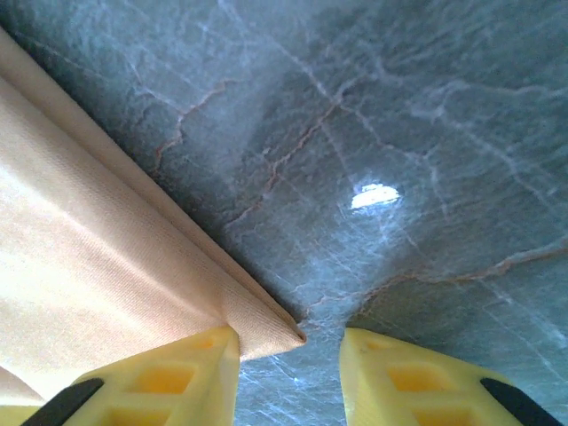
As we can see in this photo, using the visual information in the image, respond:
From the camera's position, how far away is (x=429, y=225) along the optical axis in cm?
6.0

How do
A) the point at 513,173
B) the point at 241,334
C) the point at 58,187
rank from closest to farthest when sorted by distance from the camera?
the point at 513,173 → the point at 58,187 → the point at 241,334

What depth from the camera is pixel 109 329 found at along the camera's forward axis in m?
0.110

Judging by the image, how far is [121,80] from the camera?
2.40 inches

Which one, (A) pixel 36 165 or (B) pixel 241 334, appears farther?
(B) pixel 241 334

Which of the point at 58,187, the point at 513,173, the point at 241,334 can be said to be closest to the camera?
the point at 513,173

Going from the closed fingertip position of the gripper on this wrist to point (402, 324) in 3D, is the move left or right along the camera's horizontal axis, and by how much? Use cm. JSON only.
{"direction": "right", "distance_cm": 2.6}

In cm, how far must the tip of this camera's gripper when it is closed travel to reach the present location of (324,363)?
1.9

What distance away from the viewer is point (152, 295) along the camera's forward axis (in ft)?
0.283

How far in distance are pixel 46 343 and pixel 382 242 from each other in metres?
0.141

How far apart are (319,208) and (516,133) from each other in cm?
3.3

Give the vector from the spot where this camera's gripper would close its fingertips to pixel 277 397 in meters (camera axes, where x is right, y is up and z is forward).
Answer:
(-0.004, -0.038, 0.042)

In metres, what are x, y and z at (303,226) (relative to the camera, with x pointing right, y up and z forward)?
(0.003, -0.003, 0.070)

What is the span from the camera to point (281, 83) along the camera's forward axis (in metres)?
0.052

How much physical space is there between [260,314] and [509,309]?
0.179 ft

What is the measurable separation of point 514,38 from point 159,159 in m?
0.062

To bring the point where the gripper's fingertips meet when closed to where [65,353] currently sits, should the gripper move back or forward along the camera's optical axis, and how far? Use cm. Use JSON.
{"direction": "forward", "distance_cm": 4.3}

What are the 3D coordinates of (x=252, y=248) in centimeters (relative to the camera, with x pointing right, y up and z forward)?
(-0.8, -0.9, 8.0)

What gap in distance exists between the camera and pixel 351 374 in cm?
7.8

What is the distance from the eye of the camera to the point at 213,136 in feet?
0.205

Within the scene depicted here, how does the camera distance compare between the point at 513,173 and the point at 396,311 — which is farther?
the point at 396,311

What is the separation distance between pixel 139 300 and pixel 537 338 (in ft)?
0.300

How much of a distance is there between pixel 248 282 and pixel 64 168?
0.153 ft

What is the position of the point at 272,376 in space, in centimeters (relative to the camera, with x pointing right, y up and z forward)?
(-0.5, -5.9, 12.3)

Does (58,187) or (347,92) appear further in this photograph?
(58,187)

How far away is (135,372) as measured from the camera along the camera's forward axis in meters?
0.067

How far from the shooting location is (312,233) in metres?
0.070
